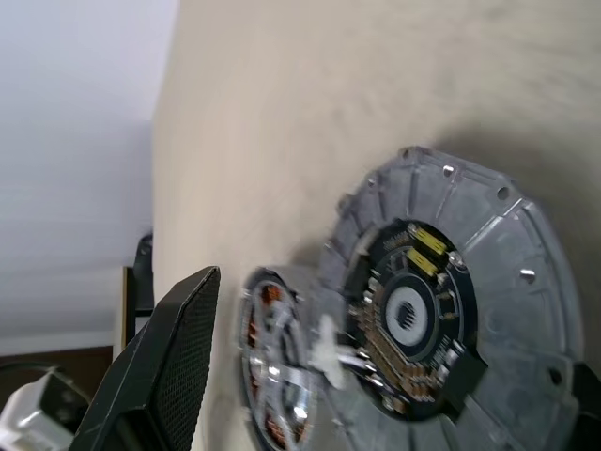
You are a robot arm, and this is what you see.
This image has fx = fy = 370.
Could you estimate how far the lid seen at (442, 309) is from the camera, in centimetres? 9 cm
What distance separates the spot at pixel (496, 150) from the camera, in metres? 0.10 m
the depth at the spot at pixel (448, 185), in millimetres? 93 mm
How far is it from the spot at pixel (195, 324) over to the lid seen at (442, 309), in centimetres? 6 cm
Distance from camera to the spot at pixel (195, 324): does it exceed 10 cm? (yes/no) no
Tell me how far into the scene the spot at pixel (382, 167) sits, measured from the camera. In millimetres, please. 112 mm
